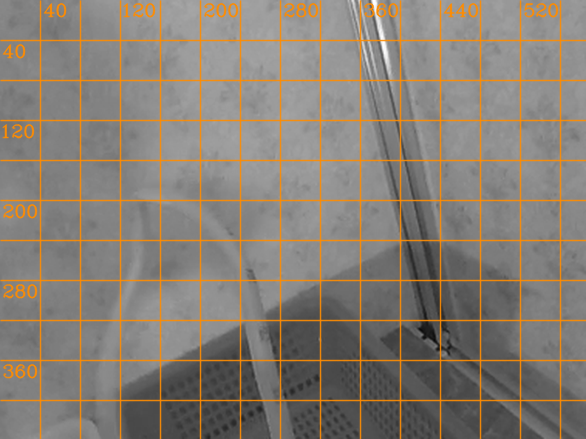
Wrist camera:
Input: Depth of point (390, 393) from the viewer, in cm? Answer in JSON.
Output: {"value_cm": 55.5}
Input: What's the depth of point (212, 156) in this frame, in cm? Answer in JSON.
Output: {"value_cm": 59.6}
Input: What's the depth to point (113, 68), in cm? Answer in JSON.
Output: {"value_cm": 53.4}
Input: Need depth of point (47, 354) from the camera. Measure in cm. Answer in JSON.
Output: {"value_cm": 58.8}
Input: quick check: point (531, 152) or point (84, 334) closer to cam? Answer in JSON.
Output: {"value": "point (531, 152)"}
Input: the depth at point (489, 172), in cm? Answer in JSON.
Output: {"value_cm": 55.9}
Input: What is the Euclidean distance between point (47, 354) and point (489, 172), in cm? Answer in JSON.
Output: {"value_cm": 45.9}
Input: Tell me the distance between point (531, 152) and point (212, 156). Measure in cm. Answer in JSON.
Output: {"value_cm": 29.2}
